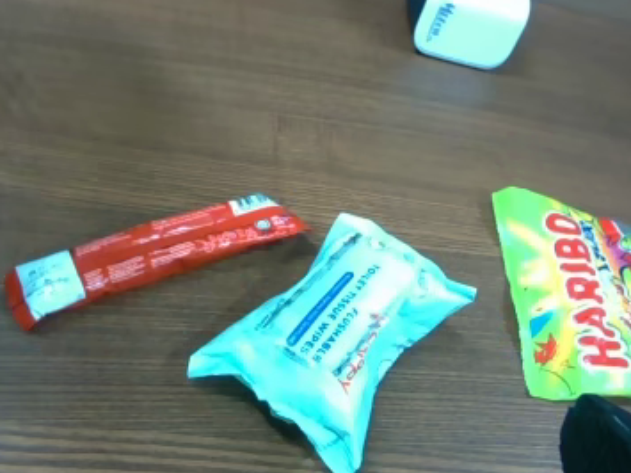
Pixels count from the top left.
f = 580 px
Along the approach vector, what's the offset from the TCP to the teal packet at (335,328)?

About 0.136 m.

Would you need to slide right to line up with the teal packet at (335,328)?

Yes.

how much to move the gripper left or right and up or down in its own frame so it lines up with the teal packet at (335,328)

Right by 0.029 m / down by 0.080 m.

